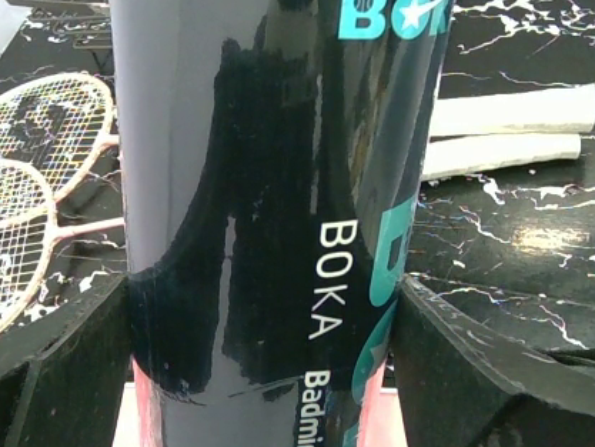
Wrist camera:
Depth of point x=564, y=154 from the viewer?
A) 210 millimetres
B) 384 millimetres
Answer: B
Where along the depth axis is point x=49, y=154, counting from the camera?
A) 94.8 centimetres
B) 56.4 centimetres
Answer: B
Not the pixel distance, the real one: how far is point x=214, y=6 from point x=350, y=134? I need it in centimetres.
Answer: 3.0 centimetres.
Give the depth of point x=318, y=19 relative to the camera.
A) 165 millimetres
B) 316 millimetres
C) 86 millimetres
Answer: C
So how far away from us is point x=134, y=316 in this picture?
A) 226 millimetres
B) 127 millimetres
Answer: B
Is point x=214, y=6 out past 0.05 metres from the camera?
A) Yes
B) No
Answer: A
